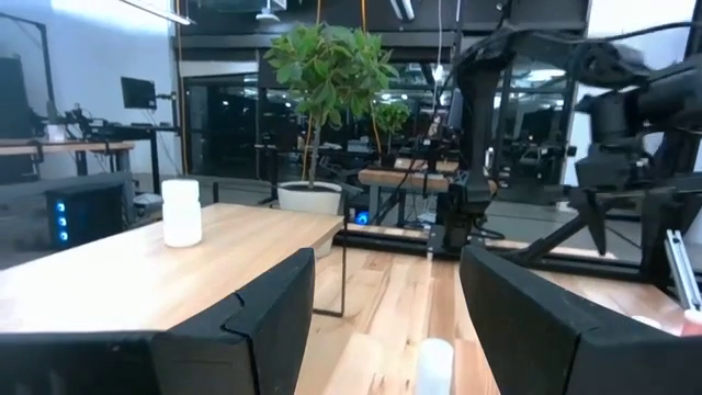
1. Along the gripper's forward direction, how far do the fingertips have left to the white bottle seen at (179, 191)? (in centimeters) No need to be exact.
21
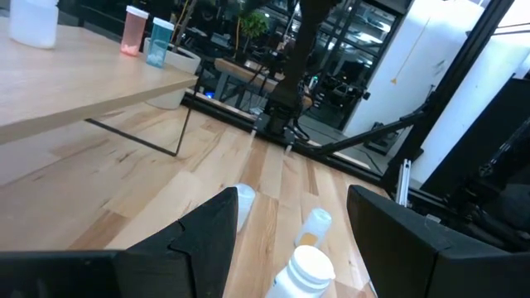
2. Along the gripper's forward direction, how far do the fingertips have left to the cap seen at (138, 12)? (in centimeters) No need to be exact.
30
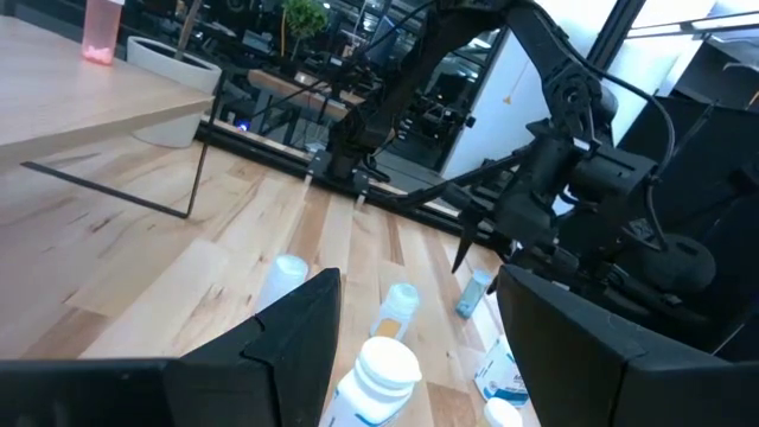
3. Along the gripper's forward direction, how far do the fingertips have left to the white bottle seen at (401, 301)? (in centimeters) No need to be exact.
22
